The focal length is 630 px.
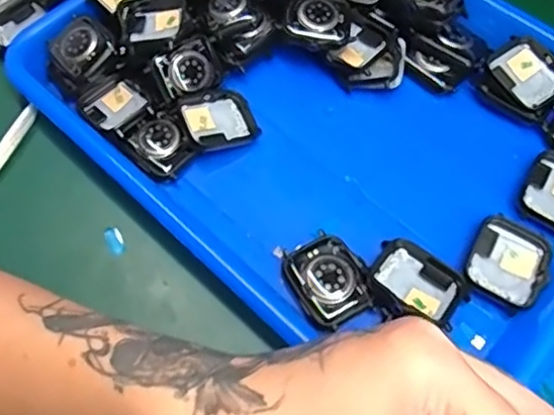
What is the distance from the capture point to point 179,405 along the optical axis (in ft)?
0.721

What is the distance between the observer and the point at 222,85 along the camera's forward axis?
37.4 centimetres

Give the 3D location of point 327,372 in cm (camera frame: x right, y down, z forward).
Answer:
(1.5, 5.1, 20.6)

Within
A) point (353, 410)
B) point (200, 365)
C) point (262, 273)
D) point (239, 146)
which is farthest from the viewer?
point (239, 146)

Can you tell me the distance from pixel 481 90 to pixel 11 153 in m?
0.285

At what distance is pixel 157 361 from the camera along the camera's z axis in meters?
0.231

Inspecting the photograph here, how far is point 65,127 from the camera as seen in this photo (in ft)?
1.143

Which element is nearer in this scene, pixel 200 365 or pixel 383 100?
pixel 200 365

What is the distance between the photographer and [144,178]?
34.4 cm

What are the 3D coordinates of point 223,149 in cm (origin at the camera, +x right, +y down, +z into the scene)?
(-3.1, -3.4, 36.1)

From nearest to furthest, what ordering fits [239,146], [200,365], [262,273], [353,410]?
[353,410], [200,365], [262,273], [239,146]

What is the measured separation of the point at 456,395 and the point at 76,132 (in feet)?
0.804

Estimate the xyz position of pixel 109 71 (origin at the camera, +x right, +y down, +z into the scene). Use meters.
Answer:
(-0.102, -0.083, 0.368)

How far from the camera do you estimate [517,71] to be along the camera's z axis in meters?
0.382

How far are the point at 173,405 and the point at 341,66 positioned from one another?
0.766ft

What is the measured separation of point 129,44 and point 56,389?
0.640ft

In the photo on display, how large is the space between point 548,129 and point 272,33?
171mm

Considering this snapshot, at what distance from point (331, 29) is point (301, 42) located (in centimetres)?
1.9

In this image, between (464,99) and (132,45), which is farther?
(464,99)

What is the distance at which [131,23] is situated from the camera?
364 millimetres

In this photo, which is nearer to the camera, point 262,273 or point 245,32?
point 262,273

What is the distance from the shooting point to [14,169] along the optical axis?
0.360 meters

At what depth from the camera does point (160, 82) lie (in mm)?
359
